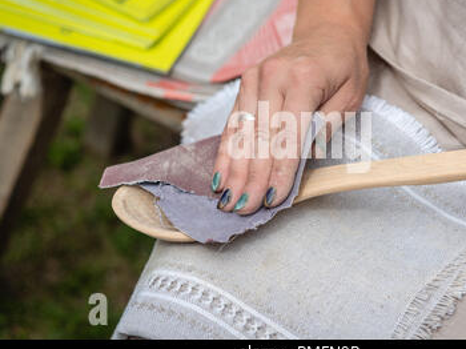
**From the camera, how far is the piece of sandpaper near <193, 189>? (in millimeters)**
Approx. 683 mm.

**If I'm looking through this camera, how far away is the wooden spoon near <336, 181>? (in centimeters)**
Approx. 67.3 cm.

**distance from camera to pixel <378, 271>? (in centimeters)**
Approx. 65.6 cm.

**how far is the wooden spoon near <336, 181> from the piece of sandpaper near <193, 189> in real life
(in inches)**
Approx. 4.2 in.

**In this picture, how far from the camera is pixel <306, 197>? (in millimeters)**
Approx. 676 mm.

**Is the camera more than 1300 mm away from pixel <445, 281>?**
No.

